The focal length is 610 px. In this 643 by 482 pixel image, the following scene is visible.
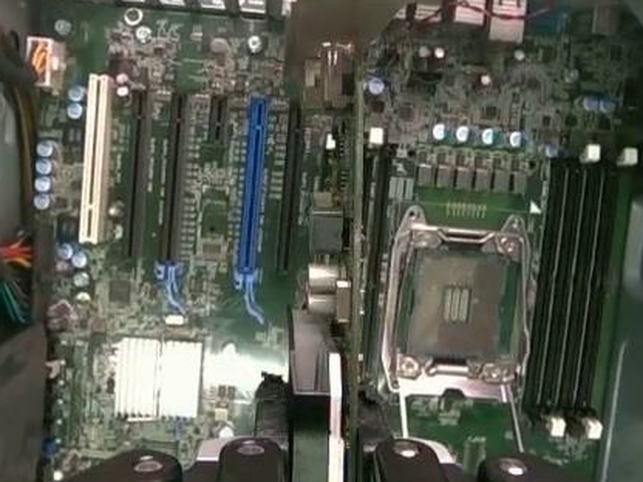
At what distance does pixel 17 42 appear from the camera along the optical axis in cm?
29.2

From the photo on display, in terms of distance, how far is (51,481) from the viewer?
0.329 metres

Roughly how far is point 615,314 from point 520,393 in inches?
2.72

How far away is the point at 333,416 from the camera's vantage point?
5.09 inches

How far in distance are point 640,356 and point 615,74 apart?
15.1 cm

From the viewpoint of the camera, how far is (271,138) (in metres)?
0.319

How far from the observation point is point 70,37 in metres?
0.305

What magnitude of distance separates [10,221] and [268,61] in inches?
6.19

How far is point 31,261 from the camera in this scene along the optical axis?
0.965 feet

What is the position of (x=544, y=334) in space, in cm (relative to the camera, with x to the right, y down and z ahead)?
(12.2, 5.1, 34.3)

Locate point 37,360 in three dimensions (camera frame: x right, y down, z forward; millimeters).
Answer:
(-139, 59, 293)

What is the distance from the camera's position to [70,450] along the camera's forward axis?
33.2 cm

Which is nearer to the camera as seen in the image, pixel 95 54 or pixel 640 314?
pixel 95 54

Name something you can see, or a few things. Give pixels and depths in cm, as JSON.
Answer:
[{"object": "gpu", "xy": [314, 374], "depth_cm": 13.7}, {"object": "motherboard", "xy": [475, 152], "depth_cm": 33.0}]

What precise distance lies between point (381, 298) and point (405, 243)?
33 millimetres

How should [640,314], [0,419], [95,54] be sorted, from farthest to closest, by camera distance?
[640,314]
[95,54]
[0,419]

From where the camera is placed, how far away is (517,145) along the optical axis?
0.325 m

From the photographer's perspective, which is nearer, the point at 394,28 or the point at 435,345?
the point at 394,28
